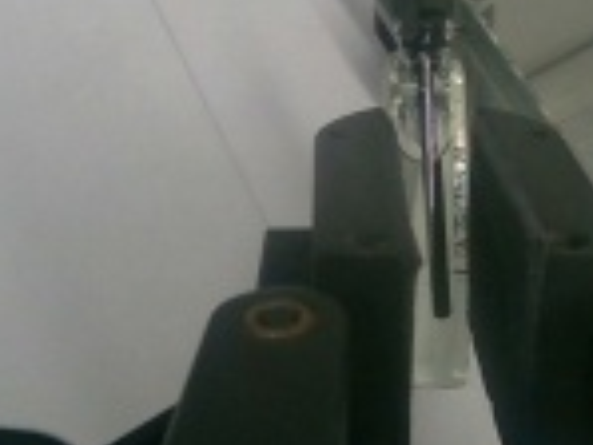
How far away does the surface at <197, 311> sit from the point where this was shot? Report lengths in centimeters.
18.1
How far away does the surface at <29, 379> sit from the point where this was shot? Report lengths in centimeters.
18.5
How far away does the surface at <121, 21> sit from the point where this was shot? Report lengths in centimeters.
20.2
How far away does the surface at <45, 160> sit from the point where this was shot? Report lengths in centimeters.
19.7
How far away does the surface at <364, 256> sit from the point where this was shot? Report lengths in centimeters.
7.0
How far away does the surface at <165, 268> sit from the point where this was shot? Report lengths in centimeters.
18.4
